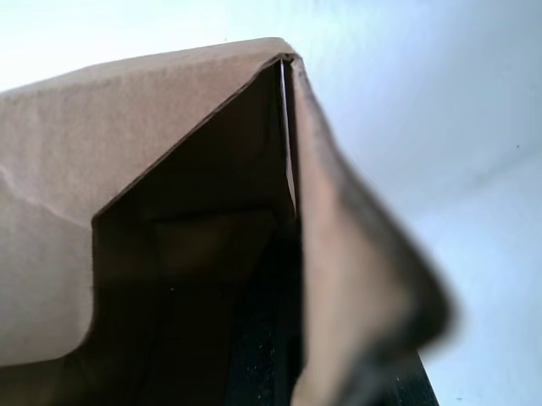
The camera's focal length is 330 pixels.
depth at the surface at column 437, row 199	17.7 centimetres
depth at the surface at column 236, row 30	16.1 centimetres
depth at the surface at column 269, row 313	6.1 centimetres
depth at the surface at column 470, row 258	17.9 centimetres
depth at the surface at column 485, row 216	17.9 centimetres
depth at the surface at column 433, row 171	17.6 centimetres
